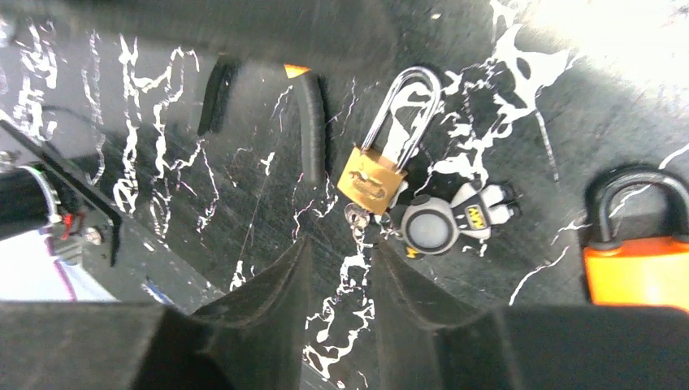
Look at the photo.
Is the gap between the fingertips and the brass padlock at pixel x=371, y=178 smaller than 11 centimeters? Answer yes or no.
Answer:
Yes.
